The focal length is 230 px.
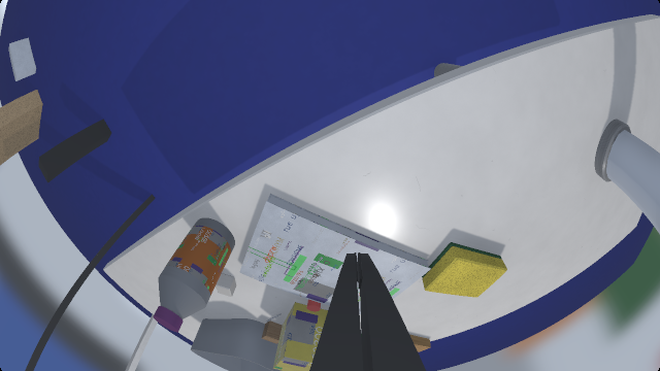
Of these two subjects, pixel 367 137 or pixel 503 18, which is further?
pixel 503 18

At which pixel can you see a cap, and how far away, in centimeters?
(314, 305), 31.0 centimeters

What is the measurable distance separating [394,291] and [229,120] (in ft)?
3.195

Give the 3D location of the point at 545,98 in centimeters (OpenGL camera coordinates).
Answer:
(21.1, 8.6, -15.0)

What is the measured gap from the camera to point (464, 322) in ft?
1.222

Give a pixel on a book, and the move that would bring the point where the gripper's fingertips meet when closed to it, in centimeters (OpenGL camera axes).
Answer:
[318,254], offset (-2.6, -4.2, -14.8)

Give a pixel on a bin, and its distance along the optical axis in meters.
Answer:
[235,343], 0.360 meters

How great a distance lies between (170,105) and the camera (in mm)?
935

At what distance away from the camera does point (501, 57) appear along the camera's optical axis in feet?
0.485

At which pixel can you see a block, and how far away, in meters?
[226, 284], 0.308 meters

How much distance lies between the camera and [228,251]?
25.9 cm

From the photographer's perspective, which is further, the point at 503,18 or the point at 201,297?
the point at 503,18

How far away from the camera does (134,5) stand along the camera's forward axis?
24.94 inches

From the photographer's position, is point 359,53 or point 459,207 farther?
point 359,53

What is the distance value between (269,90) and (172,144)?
642 mm

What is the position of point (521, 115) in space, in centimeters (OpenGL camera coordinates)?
(18.3, 6.6, -16.5)

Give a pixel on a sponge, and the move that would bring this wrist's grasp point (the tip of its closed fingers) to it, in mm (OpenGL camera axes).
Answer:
(463, 271), offset (149, -70, -132)

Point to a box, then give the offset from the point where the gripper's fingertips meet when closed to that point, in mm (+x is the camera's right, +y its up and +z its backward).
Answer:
(299,338), offset (-58, -192, -187)

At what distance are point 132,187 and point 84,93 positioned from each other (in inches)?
31.48

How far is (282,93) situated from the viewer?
0.893m

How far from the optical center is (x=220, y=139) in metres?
1.021

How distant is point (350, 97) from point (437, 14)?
0.500 metres

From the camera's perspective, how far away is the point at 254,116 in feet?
3.130
